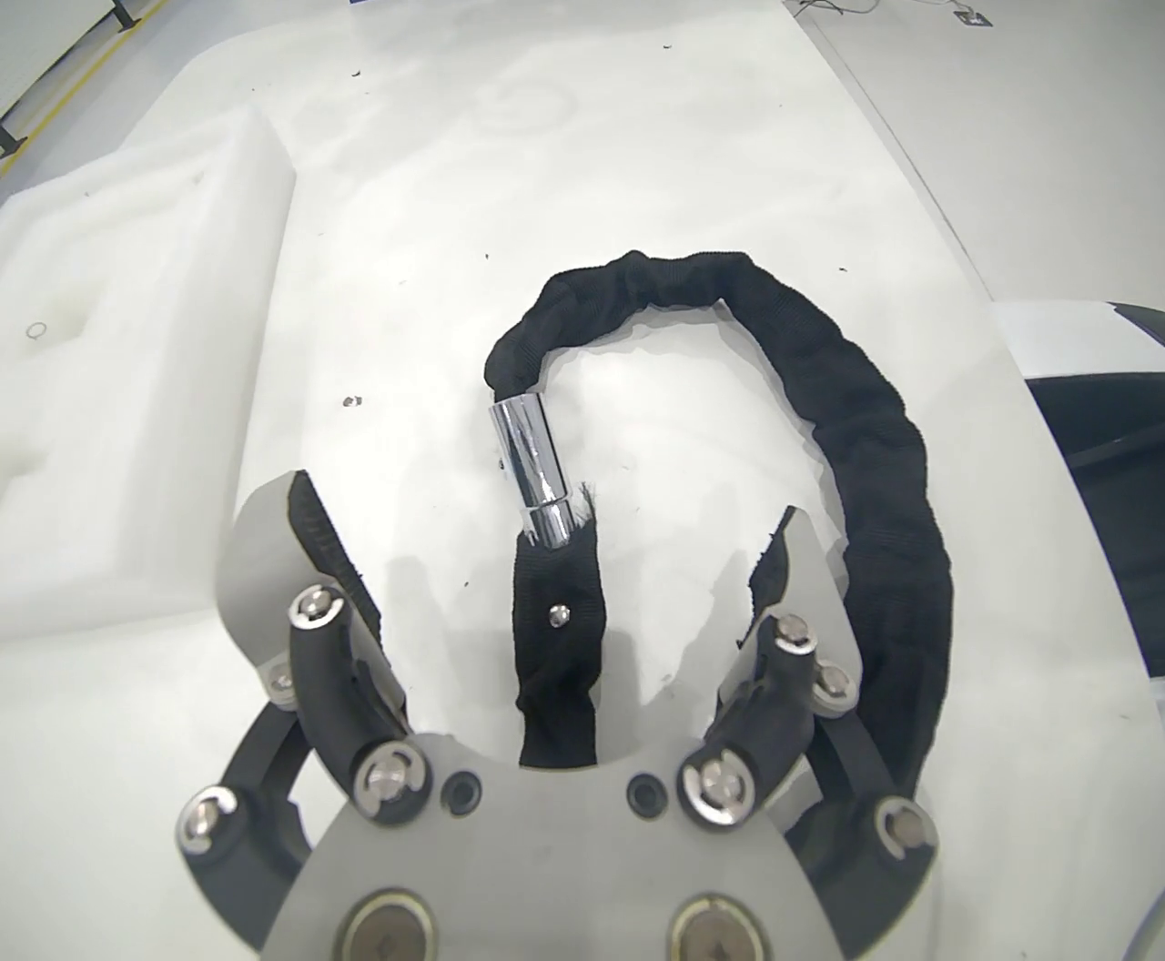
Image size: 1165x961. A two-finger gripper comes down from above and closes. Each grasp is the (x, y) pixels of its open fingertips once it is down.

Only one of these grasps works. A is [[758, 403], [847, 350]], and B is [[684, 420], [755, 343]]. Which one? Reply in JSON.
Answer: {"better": "A", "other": "finger_hits_object"}

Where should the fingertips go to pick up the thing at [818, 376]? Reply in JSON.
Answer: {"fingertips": [[728, 407], [849, 326]]}

